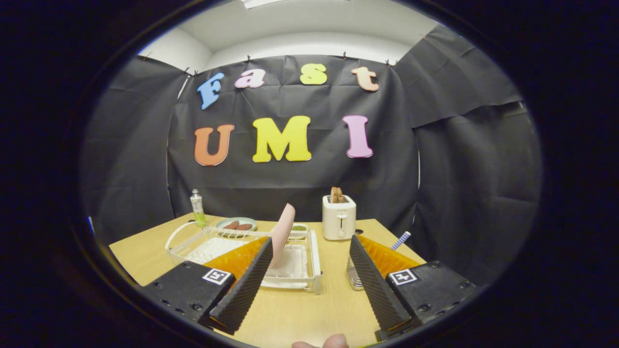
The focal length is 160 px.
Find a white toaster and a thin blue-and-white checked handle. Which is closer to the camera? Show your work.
White toaster: pixel (338, 213), depth ≈ 55.3 cm
Thin blue-and-white checked handle: pixel (407, 233), depth ≈ 26.9 cm
Compare the depths: 26.9 < 55.3
Answer: thin blue-and-white checked handle
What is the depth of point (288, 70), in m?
0.828
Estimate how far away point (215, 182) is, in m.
0.839
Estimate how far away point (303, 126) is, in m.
0.890
